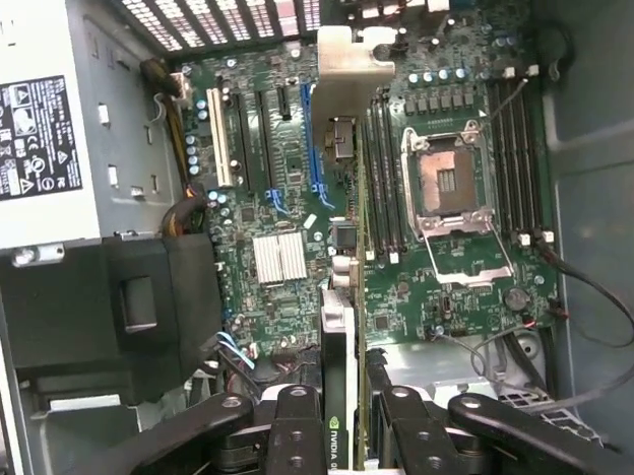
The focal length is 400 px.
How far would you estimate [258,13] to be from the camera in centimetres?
31.0

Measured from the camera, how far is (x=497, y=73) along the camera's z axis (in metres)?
0.338

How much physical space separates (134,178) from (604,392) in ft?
1.194

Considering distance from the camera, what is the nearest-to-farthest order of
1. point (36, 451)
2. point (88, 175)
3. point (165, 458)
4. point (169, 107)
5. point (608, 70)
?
point (165, 458) → point (88, 175) → point (36, 451) → point (608, 70) → point (169, 107)

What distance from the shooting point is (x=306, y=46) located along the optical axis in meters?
0.360

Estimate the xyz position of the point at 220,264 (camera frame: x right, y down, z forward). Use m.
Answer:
(-0.088, 0.025, 0.368)

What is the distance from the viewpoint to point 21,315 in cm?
23.0

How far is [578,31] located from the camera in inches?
11.82

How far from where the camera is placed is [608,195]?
287 millimetres

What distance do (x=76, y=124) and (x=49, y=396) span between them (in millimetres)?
166

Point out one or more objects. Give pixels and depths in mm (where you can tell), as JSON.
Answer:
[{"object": "silver bracket", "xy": [344, 54]}, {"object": "gpu", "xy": [339, 329], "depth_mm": 136}, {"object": "open CPU socket", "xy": [445, 182], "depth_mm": 359}]

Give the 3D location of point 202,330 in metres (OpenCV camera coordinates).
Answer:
(-0.085, 0.070, 0.298)

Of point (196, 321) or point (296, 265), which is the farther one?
point (296, 265)

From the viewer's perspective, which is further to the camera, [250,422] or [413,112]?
[413,112]

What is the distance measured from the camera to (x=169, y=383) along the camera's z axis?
0.836ft

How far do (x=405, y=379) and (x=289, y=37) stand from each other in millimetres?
335

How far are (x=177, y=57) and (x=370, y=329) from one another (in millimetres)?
306

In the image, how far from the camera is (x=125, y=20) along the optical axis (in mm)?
293
